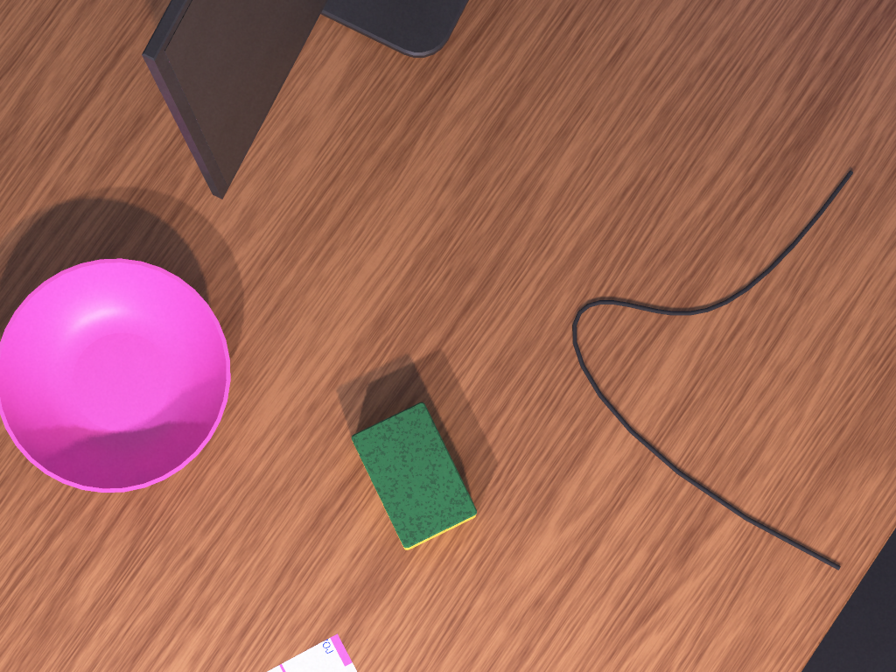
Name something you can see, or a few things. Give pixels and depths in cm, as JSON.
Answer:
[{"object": "sponge", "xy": [414, 476], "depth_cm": 148.8}]

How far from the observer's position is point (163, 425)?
1.526 meters

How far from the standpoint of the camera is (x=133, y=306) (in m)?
1.532

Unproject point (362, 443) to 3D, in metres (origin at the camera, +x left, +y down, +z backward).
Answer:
(0.063, 0.079, -1.492)

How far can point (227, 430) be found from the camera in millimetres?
1531

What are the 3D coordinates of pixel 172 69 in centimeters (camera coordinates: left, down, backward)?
(15.7, -15.2, -116.0)

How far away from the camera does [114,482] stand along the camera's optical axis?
4.884 ft

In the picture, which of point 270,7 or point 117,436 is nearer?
point 270,7

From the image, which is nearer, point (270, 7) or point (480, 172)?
point (270, 7)

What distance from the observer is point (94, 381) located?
153.1cm

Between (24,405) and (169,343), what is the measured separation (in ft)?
0.384

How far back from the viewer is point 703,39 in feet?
5.175

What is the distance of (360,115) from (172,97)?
39.0cm

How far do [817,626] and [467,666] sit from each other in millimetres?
262

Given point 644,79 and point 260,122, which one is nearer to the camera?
point 260,122

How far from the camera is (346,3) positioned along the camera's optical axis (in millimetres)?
1570

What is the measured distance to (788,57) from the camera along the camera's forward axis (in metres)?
1.576

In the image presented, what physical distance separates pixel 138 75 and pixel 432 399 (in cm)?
34.0
